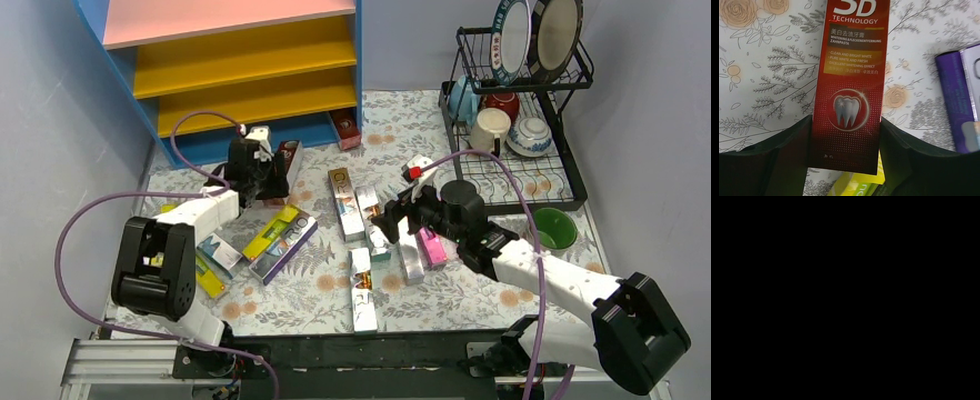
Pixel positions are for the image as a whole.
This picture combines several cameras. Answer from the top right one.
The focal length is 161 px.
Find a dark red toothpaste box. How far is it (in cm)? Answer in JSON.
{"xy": [849, 81], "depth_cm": 13.2}
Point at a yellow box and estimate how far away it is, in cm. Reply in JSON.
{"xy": [857, 184], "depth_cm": 16.8}
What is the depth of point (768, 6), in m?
0.173
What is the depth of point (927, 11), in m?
0.199
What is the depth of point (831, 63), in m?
0.134
